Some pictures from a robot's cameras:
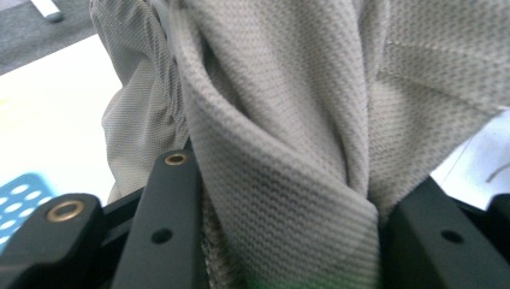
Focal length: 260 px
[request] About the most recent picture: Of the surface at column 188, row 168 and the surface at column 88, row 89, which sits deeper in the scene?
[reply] The surface at column 88, row 89
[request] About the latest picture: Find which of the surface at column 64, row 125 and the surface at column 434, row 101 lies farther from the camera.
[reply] The surface at column 64, row 125
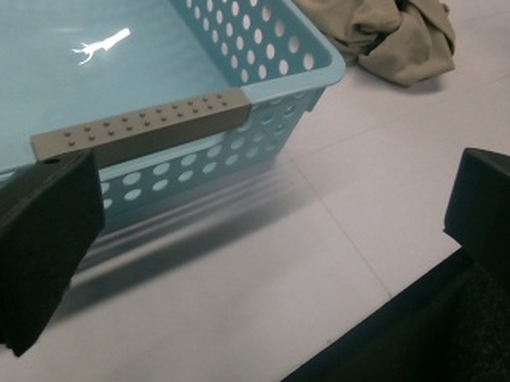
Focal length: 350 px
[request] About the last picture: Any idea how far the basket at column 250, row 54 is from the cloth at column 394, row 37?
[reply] About 143 millimetres
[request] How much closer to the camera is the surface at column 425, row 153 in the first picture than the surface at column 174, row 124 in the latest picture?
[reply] 66 millimetres
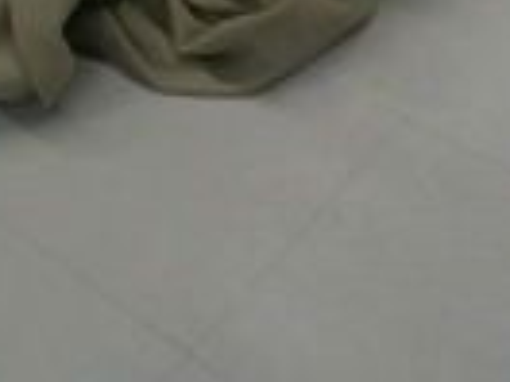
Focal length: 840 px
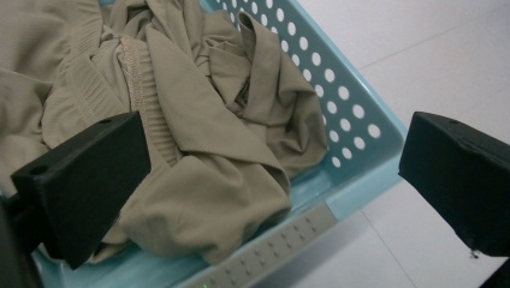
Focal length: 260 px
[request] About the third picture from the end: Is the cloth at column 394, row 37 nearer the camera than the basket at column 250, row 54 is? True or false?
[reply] False
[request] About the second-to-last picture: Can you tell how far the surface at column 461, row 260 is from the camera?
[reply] About 210 millimetres
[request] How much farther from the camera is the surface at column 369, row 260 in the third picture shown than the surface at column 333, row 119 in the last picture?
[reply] 37 millimetres
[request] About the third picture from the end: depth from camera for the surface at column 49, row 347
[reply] About 151 millimetres
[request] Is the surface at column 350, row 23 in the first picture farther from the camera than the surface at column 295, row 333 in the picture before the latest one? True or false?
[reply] False
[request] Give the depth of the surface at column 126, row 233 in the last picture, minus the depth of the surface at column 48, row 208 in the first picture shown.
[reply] 77 millimetres
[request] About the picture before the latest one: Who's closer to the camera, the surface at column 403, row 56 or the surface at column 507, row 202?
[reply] The surface at column 507, row 202
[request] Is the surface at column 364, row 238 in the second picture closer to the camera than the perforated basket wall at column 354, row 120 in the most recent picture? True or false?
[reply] False
